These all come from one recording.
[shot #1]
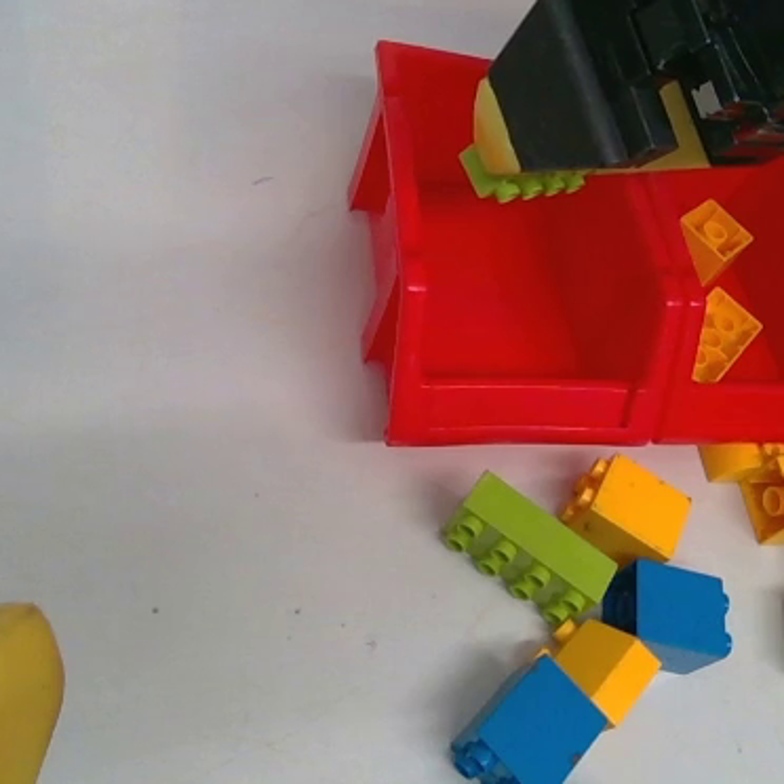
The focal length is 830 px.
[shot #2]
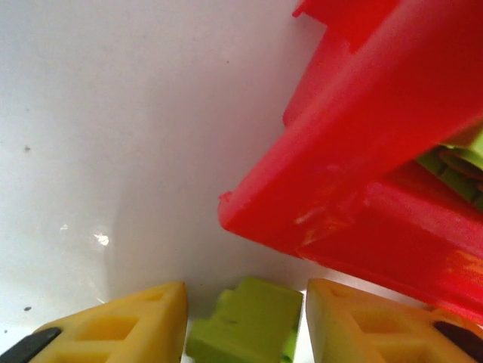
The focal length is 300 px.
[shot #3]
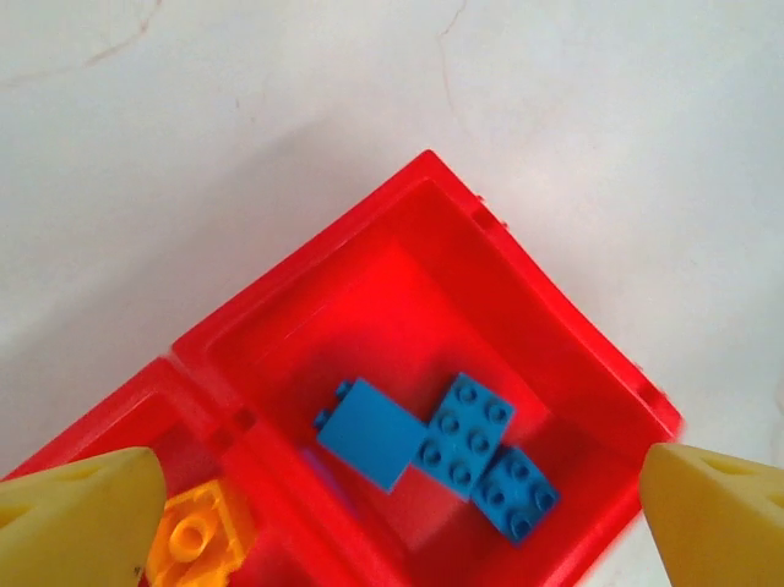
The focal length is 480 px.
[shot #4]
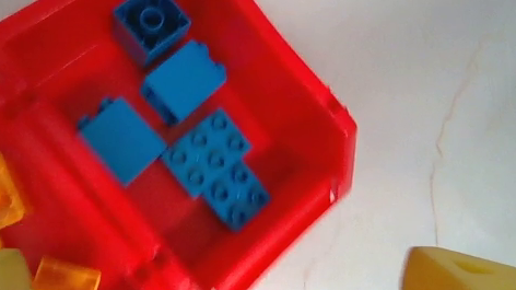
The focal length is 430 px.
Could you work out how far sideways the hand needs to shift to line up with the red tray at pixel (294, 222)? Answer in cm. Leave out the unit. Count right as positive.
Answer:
4.6
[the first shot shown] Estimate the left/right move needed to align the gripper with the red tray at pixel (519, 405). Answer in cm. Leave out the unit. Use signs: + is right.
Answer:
2.2
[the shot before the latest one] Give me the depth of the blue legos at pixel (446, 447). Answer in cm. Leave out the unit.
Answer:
21.8
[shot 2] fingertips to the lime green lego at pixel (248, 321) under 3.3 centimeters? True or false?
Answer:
True.
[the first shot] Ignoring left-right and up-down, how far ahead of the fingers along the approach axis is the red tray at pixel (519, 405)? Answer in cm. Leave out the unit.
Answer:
22.1
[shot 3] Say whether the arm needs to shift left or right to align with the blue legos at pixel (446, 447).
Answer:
right
